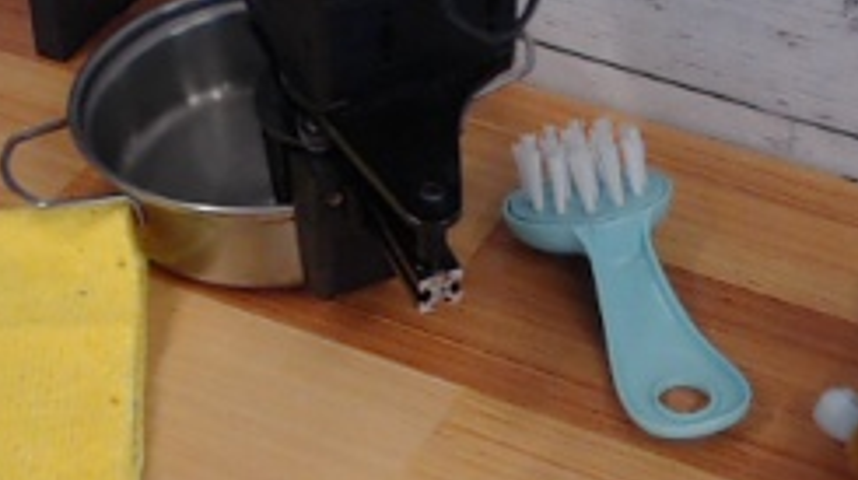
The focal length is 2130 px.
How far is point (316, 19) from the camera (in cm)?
43.0
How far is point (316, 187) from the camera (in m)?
0.459
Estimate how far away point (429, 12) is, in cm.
44.1
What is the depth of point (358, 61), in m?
0.443
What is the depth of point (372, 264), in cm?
49.7
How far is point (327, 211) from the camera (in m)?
0.463
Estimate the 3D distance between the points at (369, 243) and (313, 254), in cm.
1.4
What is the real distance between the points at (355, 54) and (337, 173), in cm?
2.9
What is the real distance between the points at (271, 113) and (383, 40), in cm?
4.4
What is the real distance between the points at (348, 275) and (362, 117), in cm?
5.6
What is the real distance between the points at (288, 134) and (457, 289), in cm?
5.9
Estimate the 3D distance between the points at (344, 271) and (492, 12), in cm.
7.7
